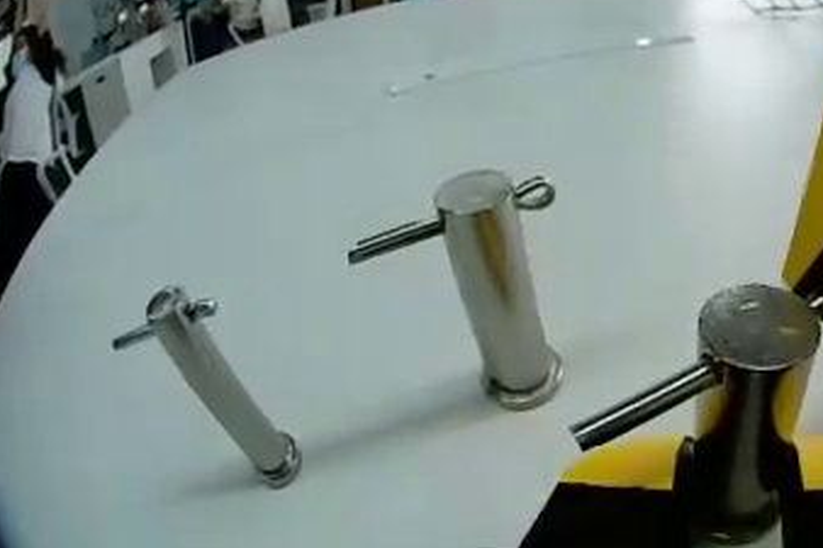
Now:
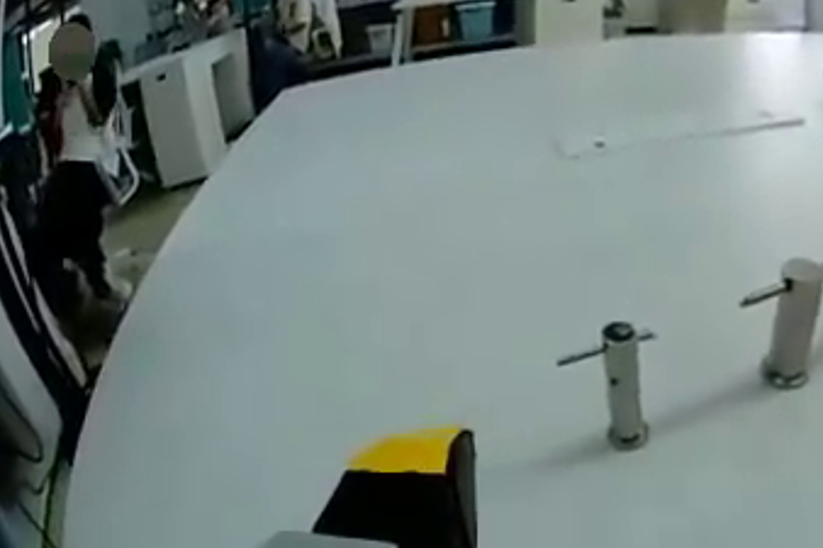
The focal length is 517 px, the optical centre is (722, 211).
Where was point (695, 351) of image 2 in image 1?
[400, 340]
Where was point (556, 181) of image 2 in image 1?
[360, 123]
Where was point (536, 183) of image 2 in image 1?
[339, 128]
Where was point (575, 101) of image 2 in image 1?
[435, 39]
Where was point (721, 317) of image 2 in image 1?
hidden
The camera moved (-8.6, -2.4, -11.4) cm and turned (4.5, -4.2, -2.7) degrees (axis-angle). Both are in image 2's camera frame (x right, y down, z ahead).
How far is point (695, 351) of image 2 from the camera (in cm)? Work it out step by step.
Match in image 1: (400, 340)
Lens distortion: too large to triangulate
Depth ≈ 26.4 cm
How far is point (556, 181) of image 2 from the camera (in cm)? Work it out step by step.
Match in image 1: (360, 123)
Lens distortion: too large to triangulate
Depth ≈ 43.0 cm
